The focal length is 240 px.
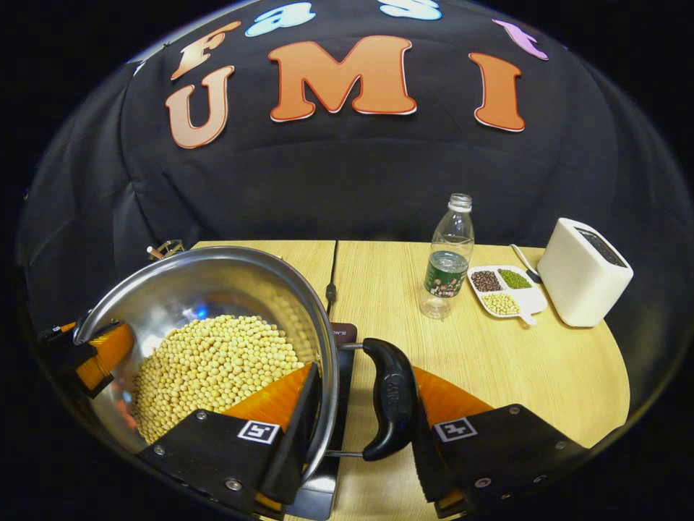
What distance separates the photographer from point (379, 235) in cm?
63.8

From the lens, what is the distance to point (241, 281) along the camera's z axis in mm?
185

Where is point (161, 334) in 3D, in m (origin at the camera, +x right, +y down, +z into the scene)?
(-0.188, 0.083, 0.165)

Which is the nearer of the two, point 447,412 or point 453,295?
point 447,412

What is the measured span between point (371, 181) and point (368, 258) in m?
0.219

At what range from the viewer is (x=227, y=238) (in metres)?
0.678

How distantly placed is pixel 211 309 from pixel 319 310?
0.471 ft

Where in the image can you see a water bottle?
[447,257]

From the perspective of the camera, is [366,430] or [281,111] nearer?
[366,430]

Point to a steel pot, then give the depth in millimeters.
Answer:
[192,289], 188 millimeters

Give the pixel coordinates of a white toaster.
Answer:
(583, 270)

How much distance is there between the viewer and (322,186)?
21.94 inches

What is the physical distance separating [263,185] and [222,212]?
176 mm

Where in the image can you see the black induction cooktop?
[340,340]

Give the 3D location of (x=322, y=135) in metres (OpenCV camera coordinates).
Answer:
(-0.060, -0.332, 0.467)

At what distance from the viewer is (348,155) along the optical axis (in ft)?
1.635

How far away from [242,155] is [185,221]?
0.341 m

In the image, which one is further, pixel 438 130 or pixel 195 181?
pixel 195 181

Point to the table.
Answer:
(541, 369)

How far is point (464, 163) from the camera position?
0.476 m

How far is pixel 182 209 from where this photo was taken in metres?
0.599

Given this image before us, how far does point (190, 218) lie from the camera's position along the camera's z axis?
625mm
